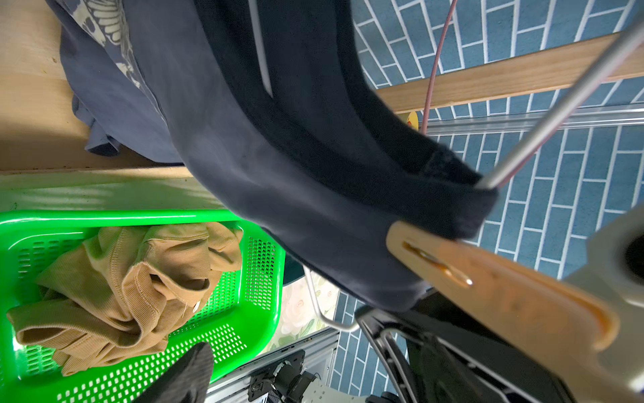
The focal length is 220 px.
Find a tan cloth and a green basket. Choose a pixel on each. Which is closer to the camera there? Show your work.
Tan cloth: at (126, 287), depth ≈ 25.7 cm
Green basket: at (235, 322), depth ≈ 47.2 cm
Compare the depths: 25.7 < 47.2
Closer: tan cloth
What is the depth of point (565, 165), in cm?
56.3
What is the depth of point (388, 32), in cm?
44.6
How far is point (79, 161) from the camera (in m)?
0.280
